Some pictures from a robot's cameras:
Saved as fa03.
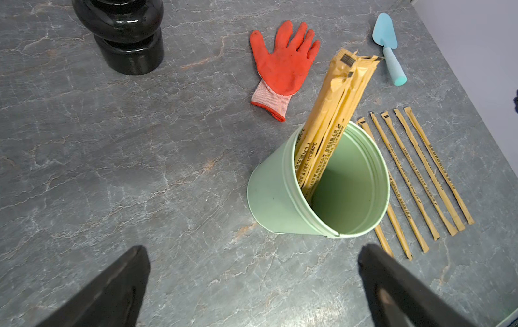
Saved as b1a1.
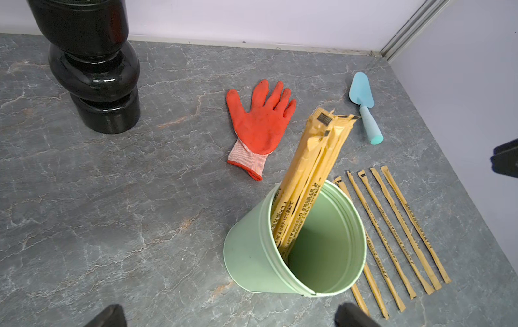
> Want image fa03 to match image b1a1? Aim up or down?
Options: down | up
up
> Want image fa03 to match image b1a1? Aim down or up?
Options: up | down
up
